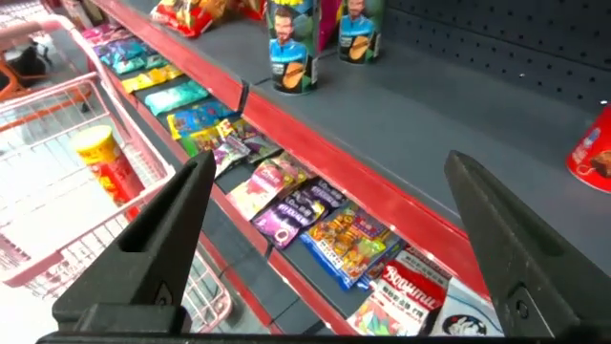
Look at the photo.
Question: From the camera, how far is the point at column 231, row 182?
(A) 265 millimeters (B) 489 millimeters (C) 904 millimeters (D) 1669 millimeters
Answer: C

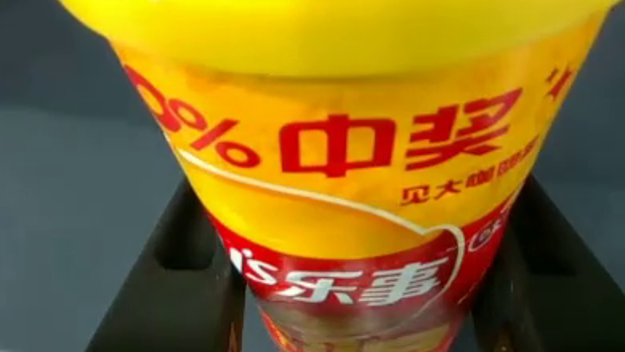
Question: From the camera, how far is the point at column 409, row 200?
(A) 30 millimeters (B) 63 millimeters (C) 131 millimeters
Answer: B

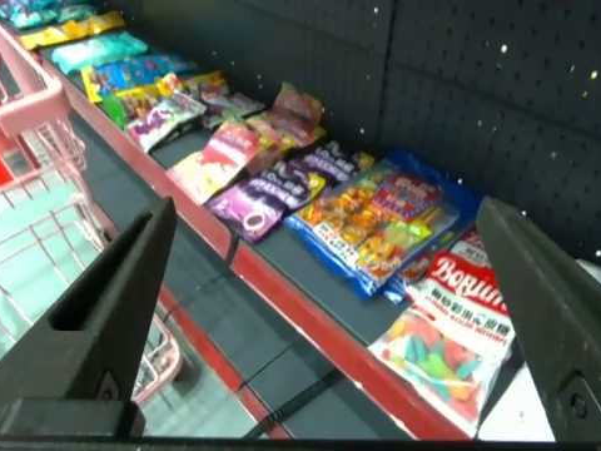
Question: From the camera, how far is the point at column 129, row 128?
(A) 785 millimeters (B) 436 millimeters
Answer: A

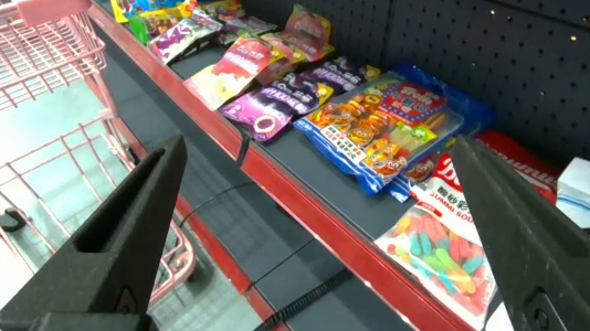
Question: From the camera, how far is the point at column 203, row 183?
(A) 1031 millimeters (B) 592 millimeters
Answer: A

